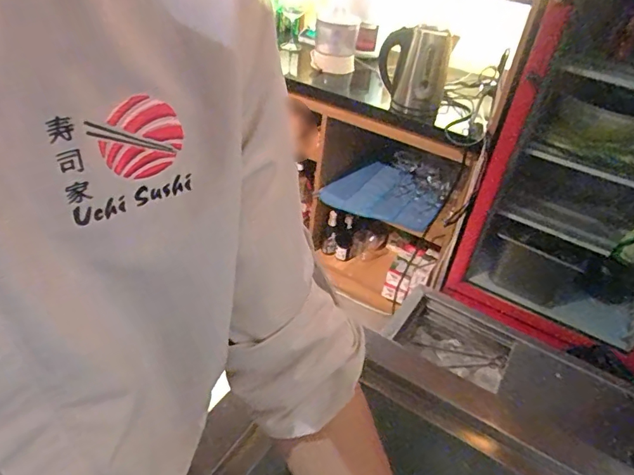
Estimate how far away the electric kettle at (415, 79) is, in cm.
134.0
